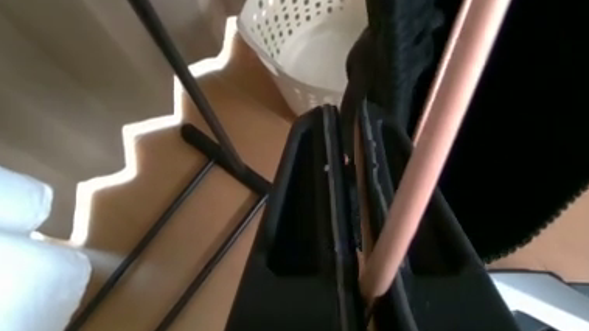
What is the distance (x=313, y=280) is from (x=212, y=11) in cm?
124.6

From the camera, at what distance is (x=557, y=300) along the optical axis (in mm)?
874

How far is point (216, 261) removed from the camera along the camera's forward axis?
122.2 centimetres

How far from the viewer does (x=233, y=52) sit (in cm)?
143.5

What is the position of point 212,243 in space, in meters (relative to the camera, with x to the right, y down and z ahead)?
(-0.198, 0.186, 1.246)

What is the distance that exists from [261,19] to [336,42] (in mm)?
305

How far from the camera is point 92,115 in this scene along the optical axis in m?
1.107

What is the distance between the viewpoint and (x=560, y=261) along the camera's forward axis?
114.3 centimetres

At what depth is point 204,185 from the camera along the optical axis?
129.9 centimetres

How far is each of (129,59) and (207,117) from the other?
0.250 m

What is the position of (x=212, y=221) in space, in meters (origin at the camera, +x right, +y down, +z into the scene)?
(-0.201, 0.136, 1.265)

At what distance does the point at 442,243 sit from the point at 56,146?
1071 millimetres

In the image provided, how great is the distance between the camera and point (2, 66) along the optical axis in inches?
30.93

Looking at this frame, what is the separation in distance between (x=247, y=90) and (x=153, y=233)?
0.447 m

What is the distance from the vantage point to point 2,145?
0.938 meters

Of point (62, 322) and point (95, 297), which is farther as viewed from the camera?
point (95, 297)

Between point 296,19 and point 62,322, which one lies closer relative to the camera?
point 62,322

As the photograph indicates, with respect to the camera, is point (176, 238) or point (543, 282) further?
point (176, 238)

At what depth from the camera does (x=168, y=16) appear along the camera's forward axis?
1.146 metres

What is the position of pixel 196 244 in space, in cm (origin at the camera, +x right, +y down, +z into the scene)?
(-23.5, 19.0, 124.9)

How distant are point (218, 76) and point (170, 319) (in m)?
0.642
